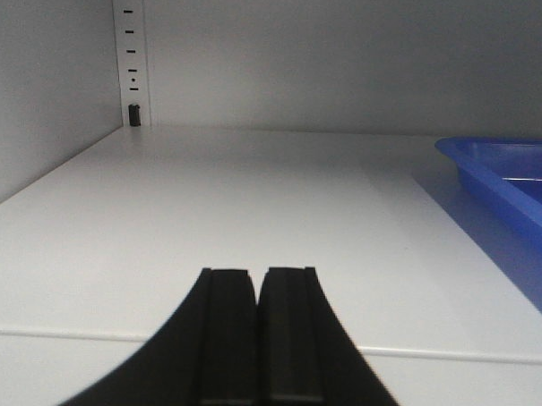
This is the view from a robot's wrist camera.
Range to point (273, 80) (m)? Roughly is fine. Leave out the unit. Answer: 0.49
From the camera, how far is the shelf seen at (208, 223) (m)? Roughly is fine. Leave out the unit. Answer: 0.28
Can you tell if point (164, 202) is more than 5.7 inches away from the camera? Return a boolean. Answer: true
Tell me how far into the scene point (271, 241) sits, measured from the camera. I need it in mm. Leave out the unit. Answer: 258
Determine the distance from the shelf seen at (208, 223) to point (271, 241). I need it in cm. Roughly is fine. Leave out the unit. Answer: 5
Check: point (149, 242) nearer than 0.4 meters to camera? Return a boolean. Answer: true
